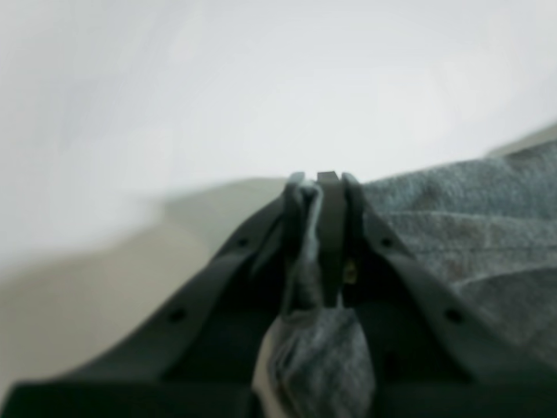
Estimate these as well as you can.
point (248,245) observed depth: 0.086 m
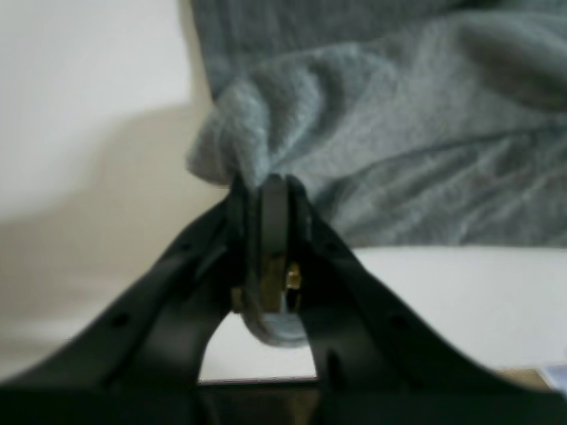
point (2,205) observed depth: 0.212 m
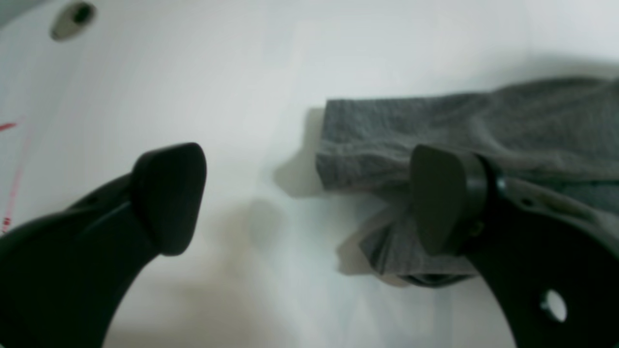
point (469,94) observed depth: 0.219 m
